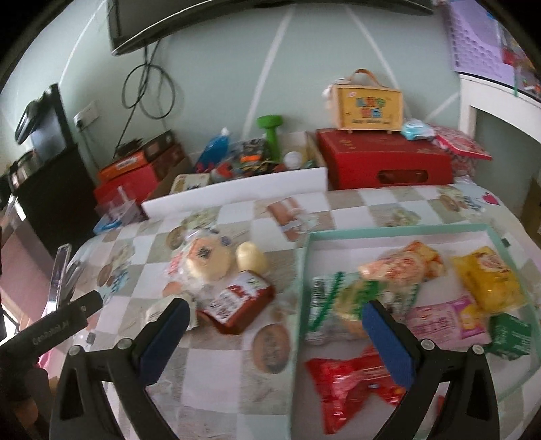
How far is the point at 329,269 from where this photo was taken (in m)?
0.236

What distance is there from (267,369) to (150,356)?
13.4 centimetres

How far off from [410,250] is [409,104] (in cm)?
63.6

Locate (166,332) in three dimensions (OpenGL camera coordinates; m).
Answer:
(-0.048, -0.042, -0.077)

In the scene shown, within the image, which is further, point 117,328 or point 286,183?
point 286,183

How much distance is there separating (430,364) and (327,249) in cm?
21.1

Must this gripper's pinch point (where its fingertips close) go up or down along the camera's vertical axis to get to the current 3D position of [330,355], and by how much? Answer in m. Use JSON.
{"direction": "down", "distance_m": 0.068}

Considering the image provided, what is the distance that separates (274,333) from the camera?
19.2 cm

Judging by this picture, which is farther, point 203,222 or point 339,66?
point 339,66

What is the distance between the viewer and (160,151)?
523mm

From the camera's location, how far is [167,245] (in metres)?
0.316

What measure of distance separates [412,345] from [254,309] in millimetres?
160

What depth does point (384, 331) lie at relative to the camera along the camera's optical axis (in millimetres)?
77

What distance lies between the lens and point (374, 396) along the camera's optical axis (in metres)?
0.121

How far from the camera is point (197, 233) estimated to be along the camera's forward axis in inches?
9.82

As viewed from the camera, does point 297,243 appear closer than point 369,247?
No

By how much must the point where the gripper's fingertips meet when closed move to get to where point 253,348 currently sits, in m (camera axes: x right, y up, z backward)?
(-0.021, -0.070, -0.053)

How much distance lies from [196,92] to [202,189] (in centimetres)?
39.2

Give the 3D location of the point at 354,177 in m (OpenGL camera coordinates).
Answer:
(0.170, 0.130, -0.404)

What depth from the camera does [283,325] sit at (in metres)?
0.198

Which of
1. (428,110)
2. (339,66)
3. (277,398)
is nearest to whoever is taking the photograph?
(277,398)

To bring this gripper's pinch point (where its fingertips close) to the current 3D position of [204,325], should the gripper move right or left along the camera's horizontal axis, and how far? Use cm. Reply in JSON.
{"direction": "left", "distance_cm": 7.8}

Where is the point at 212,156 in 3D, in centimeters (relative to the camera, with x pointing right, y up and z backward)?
(-18.3, 24.4, -57.1)

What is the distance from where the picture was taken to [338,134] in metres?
0.505

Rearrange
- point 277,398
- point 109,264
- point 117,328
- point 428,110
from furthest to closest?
1. point 428,110
2. point 109,264
3. point 117,328
4. point 277,398

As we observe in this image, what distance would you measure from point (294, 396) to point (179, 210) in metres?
0.396

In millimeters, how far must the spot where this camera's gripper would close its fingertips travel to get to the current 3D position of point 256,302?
78
